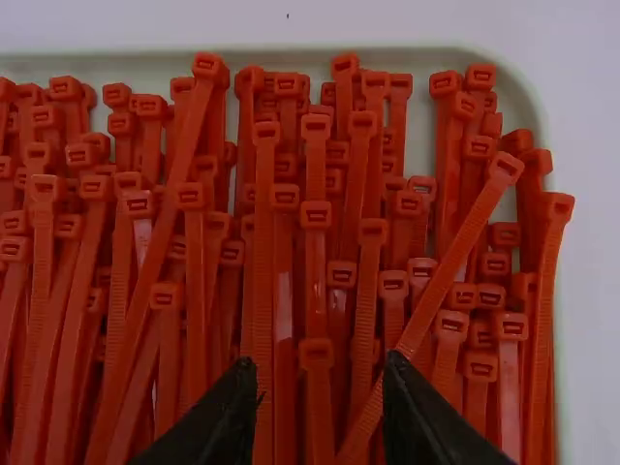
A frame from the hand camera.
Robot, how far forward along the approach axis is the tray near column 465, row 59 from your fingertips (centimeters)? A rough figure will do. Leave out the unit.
8
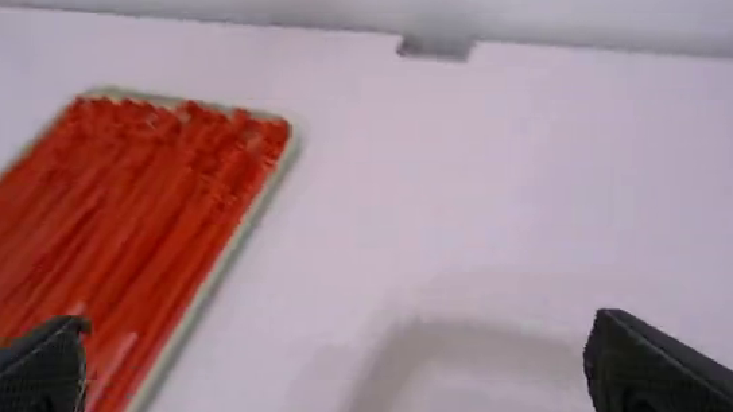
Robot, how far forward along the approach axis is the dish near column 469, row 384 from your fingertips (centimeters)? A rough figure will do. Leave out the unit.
13
